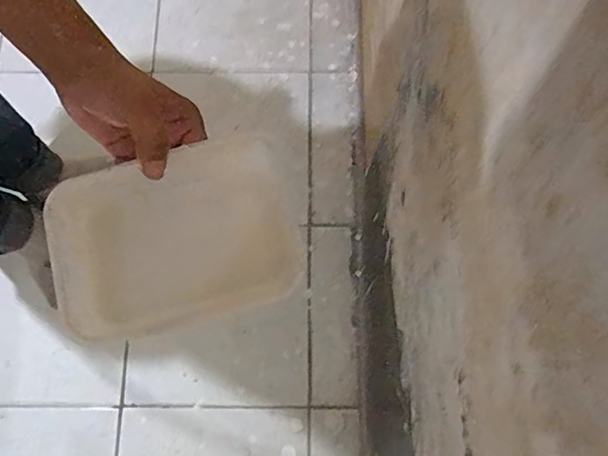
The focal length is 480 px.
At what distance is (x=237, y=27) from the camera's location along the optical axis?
0.938 m

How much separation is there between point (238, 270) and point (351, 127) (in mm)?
567

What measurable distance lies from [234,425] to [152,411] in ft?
0.438

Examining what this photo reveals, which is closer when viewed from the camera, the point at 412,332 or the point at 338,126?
the point at 412,332

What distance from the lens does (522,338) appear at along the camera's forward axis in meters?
0.209

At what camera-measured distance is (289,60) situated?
911 mm

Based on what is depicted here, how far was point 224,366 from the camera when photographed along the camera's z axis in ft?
2.597

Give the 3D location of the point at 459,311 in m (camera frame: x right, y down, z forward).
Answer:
(0.096, 0.052, 0.301)

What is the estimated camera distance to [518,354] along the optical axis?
0.704 ft

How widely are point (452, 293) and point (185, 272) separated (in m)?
0.191

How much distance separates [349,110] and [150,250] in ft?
1.970

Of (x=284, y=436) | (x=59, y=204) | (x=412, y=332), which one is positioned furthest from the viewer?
(x=284, y=436)

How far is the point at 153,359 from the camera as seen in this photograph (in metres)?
0.791

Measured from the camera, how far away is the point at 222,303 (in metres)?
0.357

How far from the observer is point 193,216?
0.366 m

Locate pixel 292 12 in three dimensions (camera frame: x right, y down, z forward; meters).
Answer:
(-0.023, -0.413, 0.930)

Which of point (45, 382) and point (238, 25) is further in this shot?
point (238, 25)

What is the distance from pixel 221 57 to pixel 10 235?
49.1cm

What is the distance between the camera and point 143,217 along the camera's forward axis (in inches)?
14.26

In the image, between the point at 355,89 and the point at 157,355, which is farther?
the point at 355,89

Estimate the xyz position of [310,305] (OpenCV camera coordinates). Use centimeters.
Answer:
(1.2, 12.9, 80.1)

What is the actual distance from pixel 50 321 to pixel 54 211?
0.547 metres

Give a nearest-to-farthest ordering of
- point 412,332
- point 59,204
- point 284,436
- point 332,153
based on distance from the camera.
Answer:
point 59,204, point 412,332, point 284,436, point 332,153
